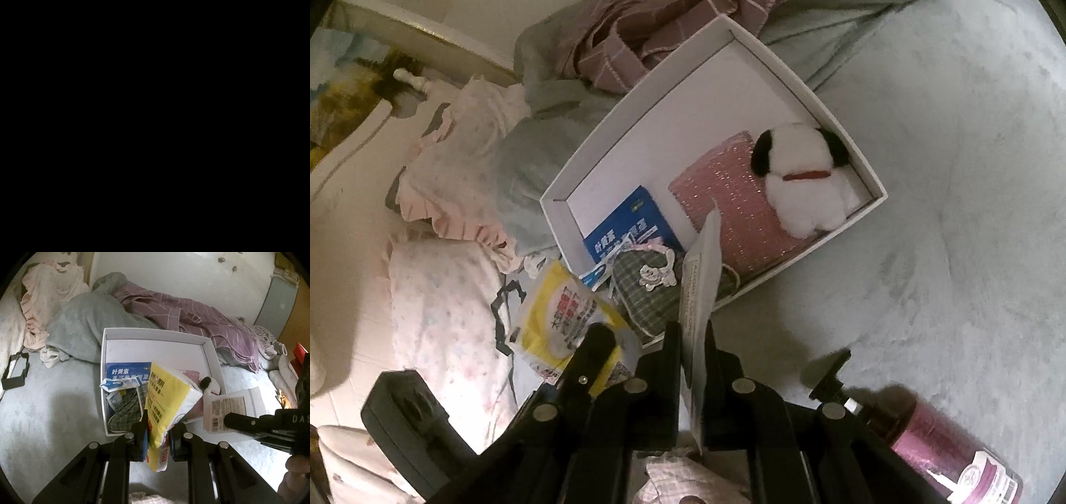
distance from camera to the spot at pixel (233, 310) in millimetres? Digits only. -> 937
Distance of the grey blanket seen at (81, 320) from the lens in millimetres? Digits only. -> 205
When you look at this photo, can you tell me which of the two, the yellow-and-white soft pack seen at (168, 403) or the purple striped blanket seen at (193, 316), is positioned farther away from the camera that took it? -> purple striped blanket
